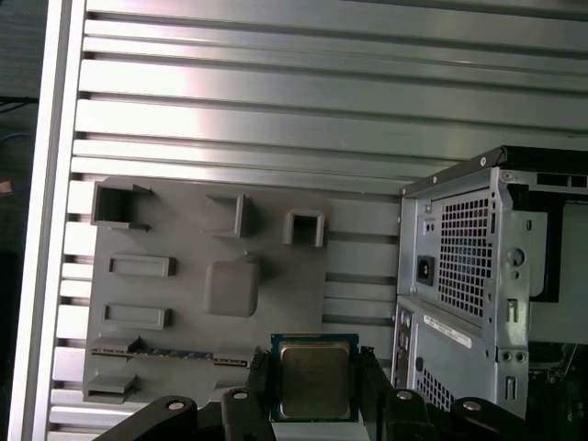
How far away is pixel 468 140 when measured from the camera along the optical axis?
1.174 ft

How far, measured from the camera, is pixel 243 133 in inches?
13.91

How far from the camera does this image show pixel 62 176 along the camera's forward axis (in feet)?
1.141

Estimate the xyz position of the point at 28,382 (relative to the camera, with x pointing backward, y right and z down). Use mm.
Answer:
(-343, -254, 150)

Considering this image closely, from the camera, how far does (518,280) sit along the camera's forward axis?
7.12 inches

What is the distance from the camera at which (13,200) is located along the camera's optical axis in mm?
1200

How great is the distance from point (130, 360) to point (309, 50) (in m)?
0.343

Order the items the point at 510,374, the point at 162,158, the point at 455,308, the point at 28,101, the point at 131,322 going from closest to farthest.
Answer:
the point at 510,374 → the point at 455,308 → the point at 131,322 → the point at 162,158 → the point at 28,101

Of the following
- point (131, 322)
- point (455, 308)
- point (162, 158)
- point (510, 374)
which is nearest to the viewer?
point (510, 374)

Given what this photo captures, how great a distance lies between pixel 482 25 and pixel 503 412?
1.269ft

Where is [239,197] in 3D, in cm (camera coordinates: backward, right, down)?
(-30.6, -4.6, -2.3)

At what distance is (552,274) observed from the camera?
18.4cm

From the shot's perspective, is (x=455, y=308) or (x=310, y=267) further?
(x=310, y=267)

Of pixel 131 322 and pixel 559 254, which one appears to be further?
pixel 131 322

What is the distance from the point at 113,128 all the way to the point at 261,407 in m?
0.329

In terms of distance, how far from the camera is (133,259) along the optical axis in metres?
0.329

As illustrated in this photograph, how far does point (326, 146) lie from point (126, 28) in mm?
230

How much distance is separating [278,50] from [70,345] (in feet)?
1.154

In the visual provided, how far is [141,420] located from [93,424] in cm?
32.1

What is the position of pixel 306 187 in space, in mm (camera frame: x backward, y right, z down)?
(-353, 12, -36)

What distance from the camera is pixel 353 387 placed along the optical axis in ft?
0.490

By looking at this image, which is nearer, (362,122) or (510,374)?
(510,374)

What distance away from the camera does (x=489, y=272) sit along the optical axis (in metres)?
0.217
